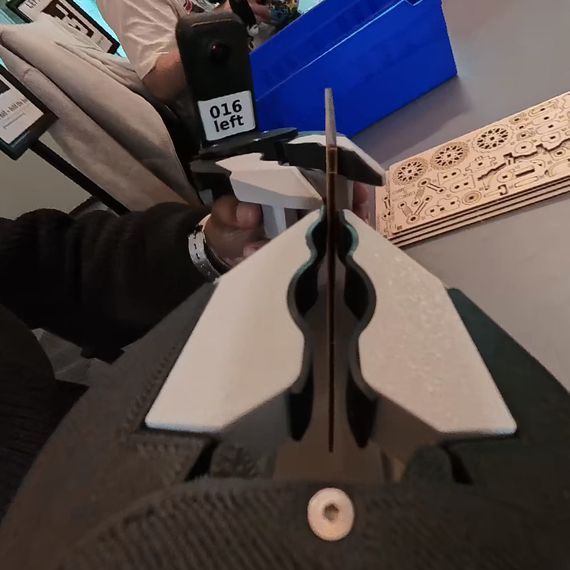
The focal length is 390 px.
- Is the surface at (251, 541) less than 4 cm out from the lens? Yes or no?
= No.
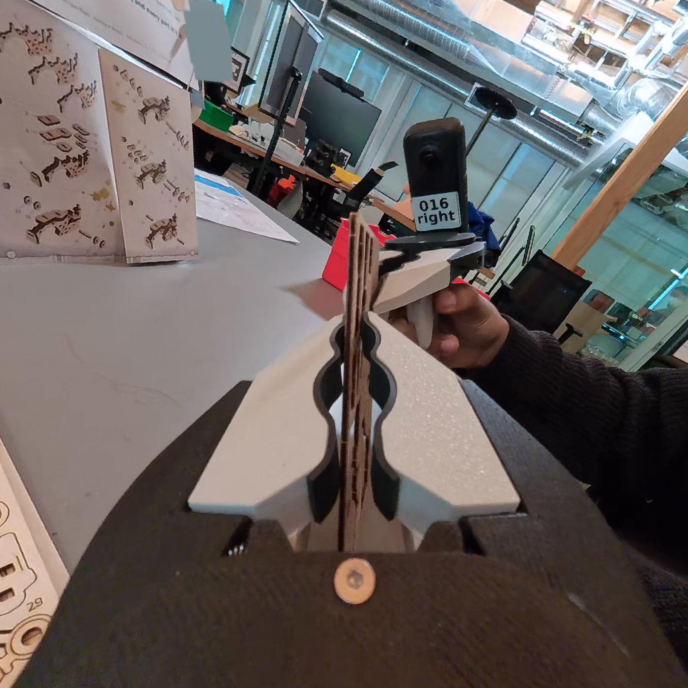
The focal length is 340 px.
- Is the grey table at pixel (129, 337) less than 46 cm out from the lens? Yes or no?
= Yes.
